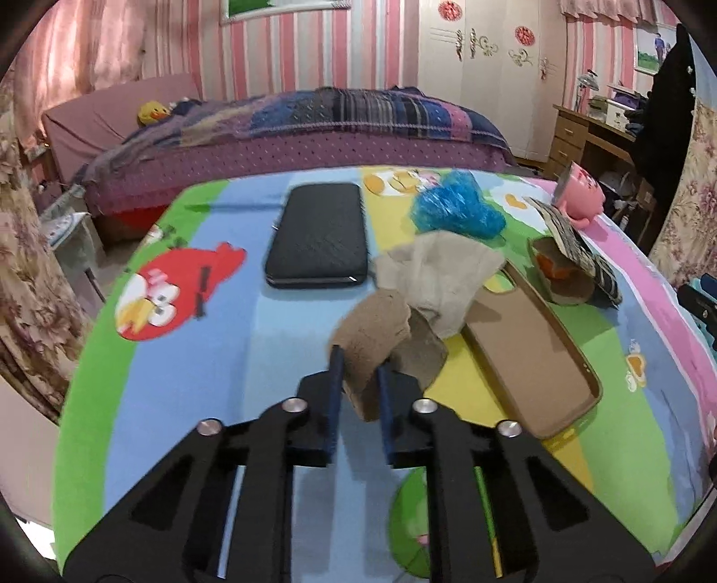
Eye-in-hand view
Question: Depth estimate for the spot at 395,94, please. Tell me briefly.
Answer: The spot at 395,94 has a depth from the camera of 1.090 metres.

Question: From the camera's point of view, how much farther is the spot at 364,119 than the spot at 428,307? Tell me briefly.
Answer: The range offset of the spot at 364,119 beyond the spot at 428,307 is 0.719 metres.

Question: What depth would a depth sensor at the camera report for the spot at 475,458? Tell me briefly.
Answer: The z-distance from the camera to the spot at 475,458 is 0.060 metres.

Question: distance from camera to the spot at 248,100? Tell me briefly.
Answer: In camera coordinates, the spot at 248,100 has a depth of 1.805 metres.

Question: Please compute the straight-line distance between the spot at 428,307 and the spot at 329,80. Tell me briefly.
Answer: Going straight from the spot at 428,307 to the spot at 329,80 covers 2.950 metres.

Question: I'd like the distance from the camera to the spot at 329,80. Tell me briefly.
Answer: The estimated depth of the spot at 329,80 from the camera is 2.226 metres.

